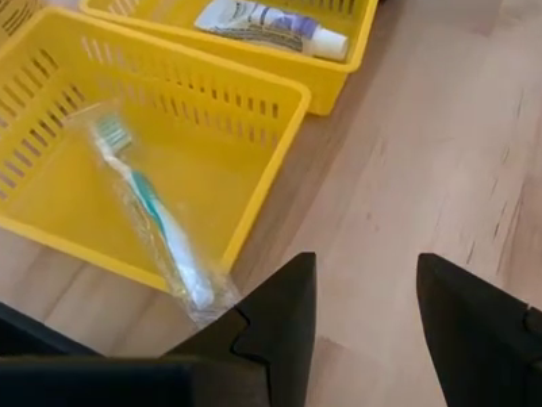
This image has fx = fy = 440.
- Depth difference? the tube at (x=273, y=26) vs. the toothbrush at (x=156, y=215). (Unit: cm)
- 9.0 cm
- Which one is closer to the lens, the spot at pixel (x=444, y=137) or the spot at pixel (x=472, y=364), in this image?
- the spot at pixel (x=472, y=364)
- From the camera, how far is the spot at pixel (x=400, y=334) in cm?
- 21.2 cm
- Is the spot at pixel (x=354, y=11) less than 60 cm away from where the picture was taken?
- yes
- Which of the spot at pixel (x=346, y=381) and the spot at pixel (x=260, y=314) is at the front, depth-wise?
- the spot at pixel (x=260, y=314)
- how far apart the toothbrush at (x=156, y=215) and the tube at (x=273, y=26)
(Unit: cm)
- 15.7 cm
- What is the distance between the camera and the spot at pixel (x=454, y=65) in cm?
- 28.9 cm
